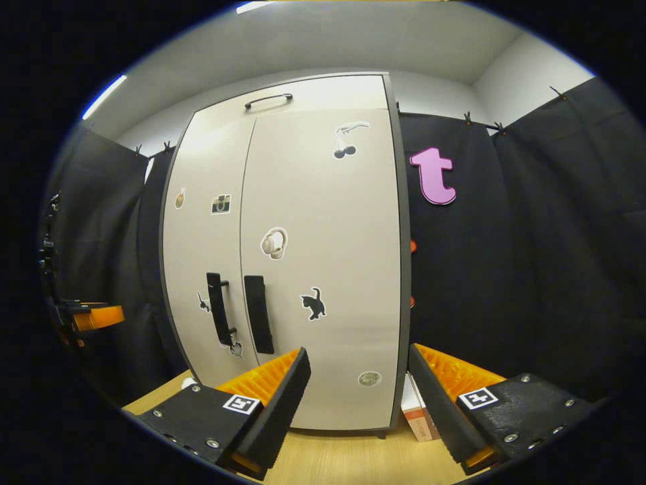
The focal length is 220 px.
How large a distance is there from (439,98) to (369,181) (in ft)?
4.183

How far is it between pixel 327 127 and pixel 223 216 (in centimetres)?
29.0

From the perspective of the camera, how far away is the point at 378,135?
37.0 centimetres

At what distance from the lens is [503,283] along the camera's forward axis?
694mm

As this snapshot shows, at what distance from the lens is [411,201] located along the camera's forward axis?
84.5 centimetres

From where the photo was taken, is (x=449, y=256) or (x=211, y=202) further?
(x=449, y=256)

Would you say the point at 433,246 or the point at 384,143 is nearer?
the point at 384,143

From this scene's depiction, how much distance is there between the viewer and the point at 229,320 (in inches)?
15.39

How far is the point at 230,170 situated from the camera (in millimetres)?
411

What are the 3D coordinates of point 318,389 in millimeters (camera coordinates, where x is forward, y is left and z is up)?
(353, 23, -345)

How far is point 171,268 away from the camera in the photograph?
0.424m

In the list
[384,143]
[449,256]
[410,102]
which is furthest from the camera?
[410,102]

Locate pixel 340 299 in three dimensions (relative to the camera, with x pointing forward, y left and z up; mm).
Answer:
(353, -27, -109)

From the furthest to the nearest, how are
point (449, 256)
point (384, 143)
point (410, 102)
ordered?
point (410, 102) > point (449, 256) > point (384, 143)

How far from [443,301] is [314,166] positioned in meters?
0.773

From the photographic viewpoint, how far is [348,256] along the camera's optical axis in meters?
0.356

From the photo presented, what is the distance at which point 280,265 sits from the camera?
374 millimetres

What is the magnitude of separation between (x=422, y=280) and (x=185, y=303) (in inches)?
32.47

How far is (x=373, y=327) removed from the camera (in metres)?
0.345

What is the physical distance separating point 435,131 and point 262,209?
3.325 feet

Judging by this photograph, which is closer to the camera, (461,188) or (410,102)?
(461,188)

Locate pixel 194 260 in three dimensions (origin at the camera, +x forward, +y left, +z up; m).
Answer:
(0.411, 0.284, -0.041)

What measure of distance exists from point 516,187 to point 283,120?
1061 millimetres
